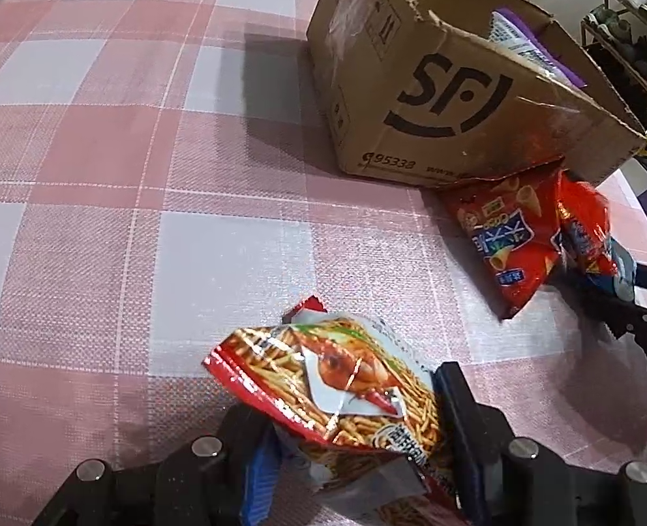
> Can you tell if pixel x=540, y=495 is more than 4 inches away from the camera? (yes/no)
No
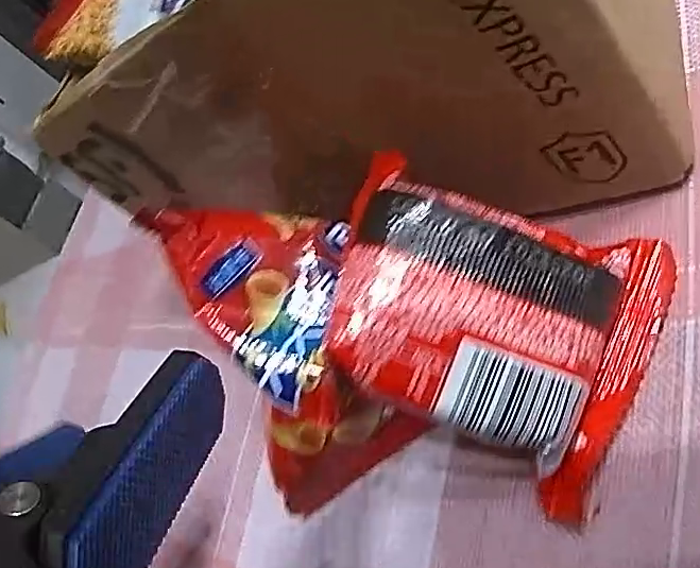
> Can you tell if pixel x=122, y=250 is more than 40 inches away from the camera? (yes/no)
No
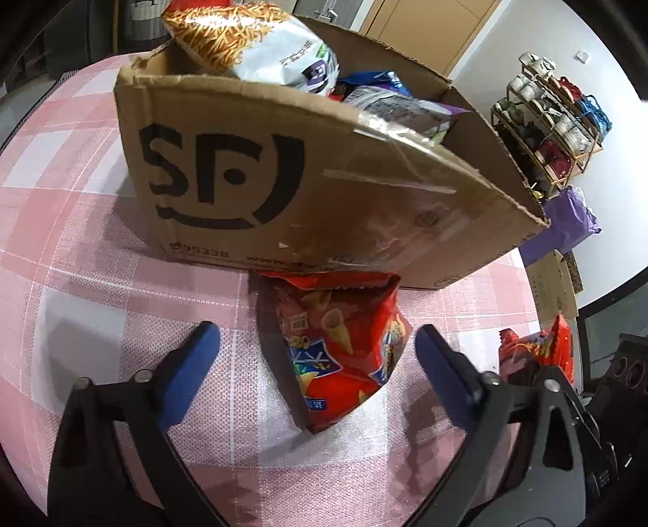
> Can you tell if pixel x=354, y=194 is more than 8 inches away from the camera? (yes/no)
No
